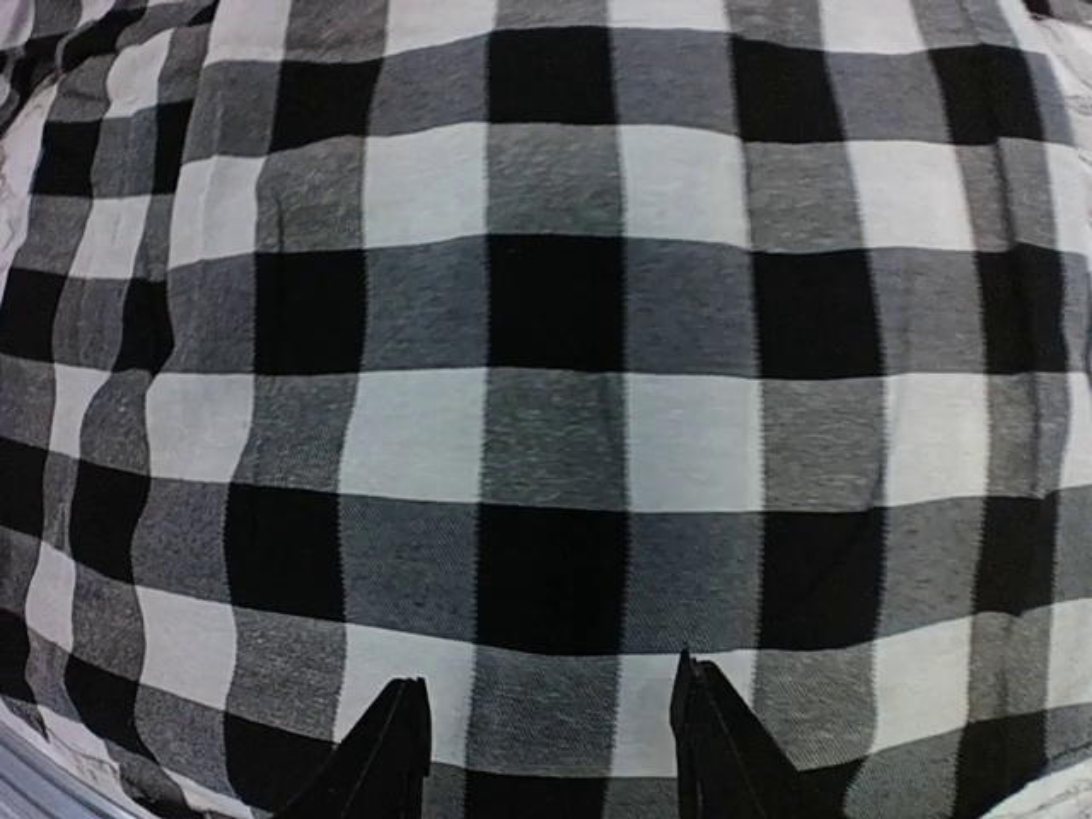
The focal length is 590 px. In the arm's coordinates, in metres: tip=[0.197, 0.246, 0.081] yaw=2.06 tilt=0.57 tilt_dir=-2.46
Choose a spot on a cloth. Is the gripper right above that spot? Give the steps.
Cloth: pixel (502, 350)
Where the gripper would land: (564, 613)
Gap right in the picture ≈ -0.016 m
Gap up in the picture ≈ 0.074 m
Picture right, in the arm's axes = (cos(yaw), sin(yaw)) = (cos(2.06), sin(2.06)) = (-0.470, 0.883)
Picture up, in the arm's axes = (-sin(yaw), cos(yaw)) = (-0.883, -0.470)
Move = gap right × picture right + gap up × picture up = -0.016 × (-0.470, 0.883) + 0.074 × (-0.883, -0.470) = (-0.058, -0.049) m
Goal = tip + move = (0.197, 0.246) + (-0.058, -0.049) = (0.139, 0.197) m
Length of the move = √((-0.058)² + (-0.049)²) = 0.076 m
Lined up (within 0.02 m)? 0.076 ≥ 0.02, so no
